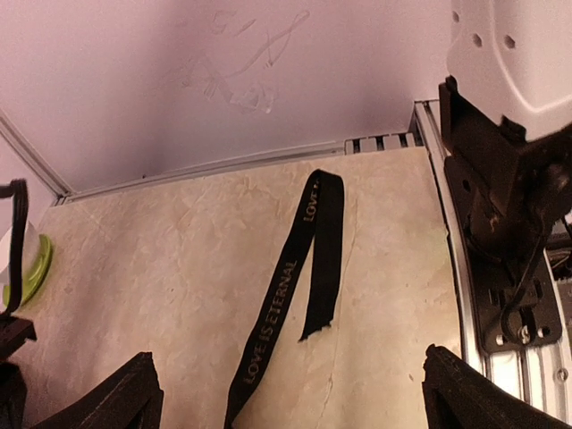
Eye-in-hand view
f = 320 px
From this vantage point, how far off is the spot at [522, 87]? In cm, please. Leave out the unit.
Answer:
9.1
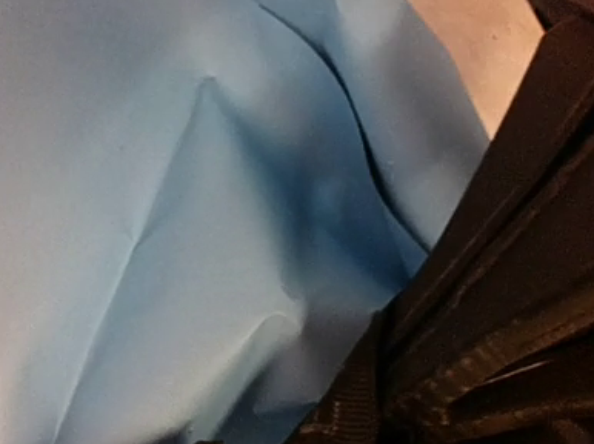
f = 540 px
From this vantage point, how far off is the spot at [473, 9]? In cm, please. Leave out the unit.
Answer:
24.5
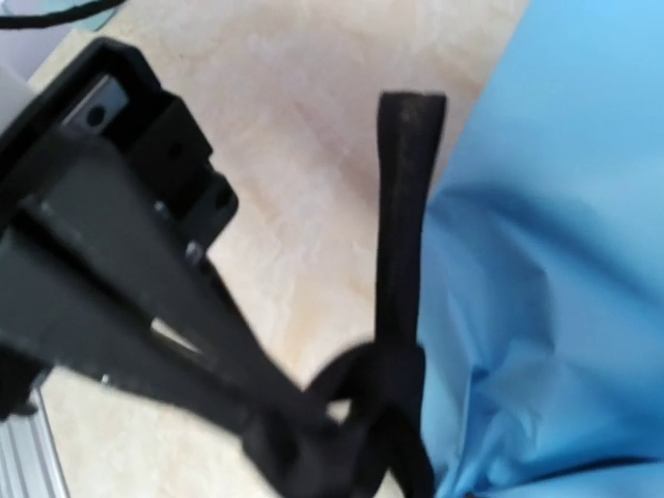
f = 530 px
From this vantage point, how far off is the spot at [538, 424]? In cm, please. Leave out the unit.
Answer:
17.4
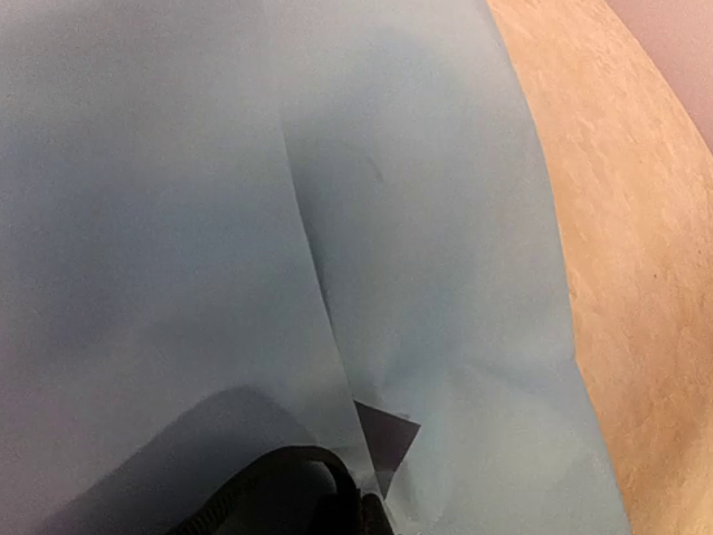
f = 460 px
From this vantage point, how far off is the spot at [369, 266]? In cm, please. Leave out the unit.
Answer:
12.1
